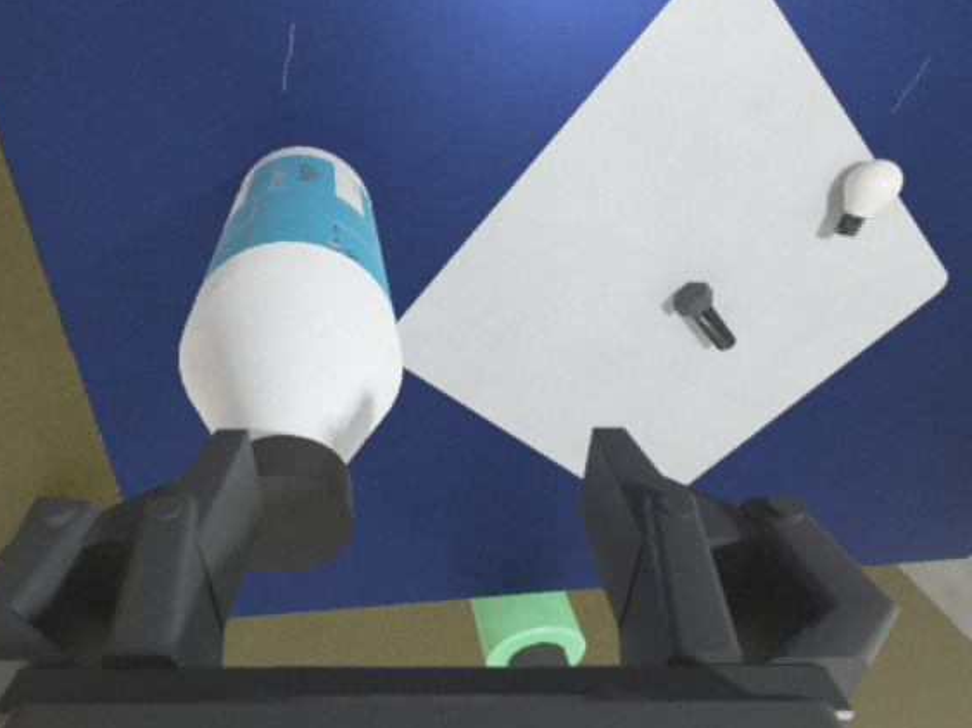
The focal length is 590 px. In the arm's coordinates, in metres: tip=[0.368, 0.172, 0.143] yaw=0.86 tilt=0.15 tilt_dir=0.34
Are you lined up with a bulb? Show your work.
Bulb: at (867, 194)
Where the gripper would land: (361, 169)
Error right in the picture ≈ 0.255 m
Error up in the picture ≈ -0.016 m
Picture right, in the arm's axes = (cos(yaw), sin(yaw)) = (cos(0.86), sin(0.86)) = (0.652, 0.758)
Picture up, in the arm's axes = (-sin(yaw), cos(yaw)) = (-0.758, 0.652)
Move = error right · picture right + error up · picture up = 0.255 · (0.652, 0.758) + (-0.016) · (-0.758, 0.652) = (0.178, 0.183) m
New position = tip + move = (0.368, 0.172) + (0.178, 0.183) = (0.546, 0.355) m
Distance to move = √(0.178² + 0.183²) = 0.255 m
Lined up (within 0.02 m)? 0.255 ≥ 0.02, so no
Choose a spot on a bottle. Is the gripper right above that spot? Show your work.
Bottle: at (296, 345)
Where the gripper would land: (361, 169)
Error right in the picture ≈ -0.024 m
Error up in the picture ≈ 0.000 m
Picture right, in the arm's axes = (cos(yaw), sin(yaw)) = (cos(0.86), sin(0.86)) = (0.652, 0.758)
Picture up, in the arm's axes = (-sin(yaw), cos(yaw)) = (-0.758, 0.652)
Move = error right · picture right + error up · picture up = -0.024 · (0.652, 0.758) + 0.000 · (-0.758, 0.652) = (-0.016, -0.018) m
New position = tip + move = (0.368, 0.172) + (-0.016, -0.018) = (0.352, 0.154) m
Distance to move = √((-0.016)² + (-0.018)²) = 0.024 m
Lined up (within 0.02 m)? 0.024 ≥ 0.02, so no
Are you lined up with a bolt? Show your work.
Bolt: at (700, 307)
Where the gripper would land: (361, 169)
Error right in the picture ≈ 0.183 m
Error up in the picture ≈ -0.076 m
Picture right, in the arm's axes = (cos(yaw), sin(yaw)) = (cos(0.86), sin(0.86)) = (0.652, 0.758)
Picture up, in the arm's axes = (-sin(yaw), cos(yaw)) = (-0.758, 0.652)
Move = error right · picture right + error up · picture up = 0.183 · (0.652, 0.758) + (-0.076) · (-0.758, 0.652) = (0.177, 0.089) m
New position = tip + move = (0.368, 0.172) + (0.177, 0.089) = (0.545, 0.261) m
Distance to move = √(0.177² + 0.089²) = 0.198 m
Lined up (within 0.02 m)? 0.198 ≥ 0.02, so no
